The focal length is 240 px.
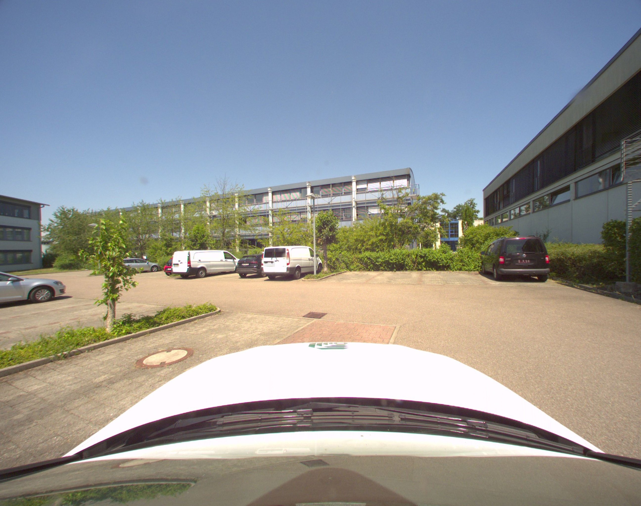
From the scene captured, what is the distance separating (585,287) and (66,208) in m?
49.2

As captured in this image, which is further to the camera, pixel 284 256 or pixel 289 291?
pixel 284 256

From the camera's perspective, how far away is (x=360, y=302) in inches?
291

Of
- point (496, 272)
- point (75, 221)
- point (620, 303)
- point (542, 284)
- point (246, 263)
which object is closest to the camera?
point (620, 303)

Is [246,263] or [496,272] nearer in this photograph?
[496,272]

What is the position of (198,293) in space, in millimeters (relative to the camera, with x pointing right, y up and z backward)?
(-5309, -1762, -10091)

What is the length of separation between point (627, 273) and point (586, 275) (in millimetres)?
1425

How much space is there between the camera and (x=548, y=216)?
16.3m

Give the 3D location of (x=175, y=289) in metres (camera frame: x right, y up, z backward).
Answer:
(-7.22, -1.81, -11.59)

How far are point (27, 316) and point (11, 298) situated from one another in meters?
2.92

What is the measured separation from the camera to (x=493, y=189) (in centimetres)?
2992

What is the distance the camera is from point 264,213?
3397cm

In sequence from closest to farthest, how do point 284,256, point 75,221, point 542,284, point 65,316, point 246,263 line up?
point 65,316, point 542,284, point 284,256, point 246,263, point 75,221

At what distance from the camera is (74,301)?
9550mm

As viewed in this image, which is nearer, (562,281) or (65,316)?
(65,316)

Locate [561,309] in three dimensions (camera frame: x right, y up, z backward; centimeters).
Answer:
(556, -134, -563)

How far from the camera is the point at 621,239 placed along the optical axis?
7.12m

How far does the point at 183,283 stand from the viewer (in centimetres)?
1399

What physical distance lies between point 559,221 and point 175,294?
21876 millimetres

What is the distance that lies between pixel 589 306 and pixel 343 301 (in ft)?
19.7

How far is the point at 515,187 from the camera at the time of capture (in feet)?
76.4

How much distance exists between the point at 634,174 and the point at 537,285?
396 cm

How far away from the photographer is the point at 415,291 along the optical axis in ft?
27.9
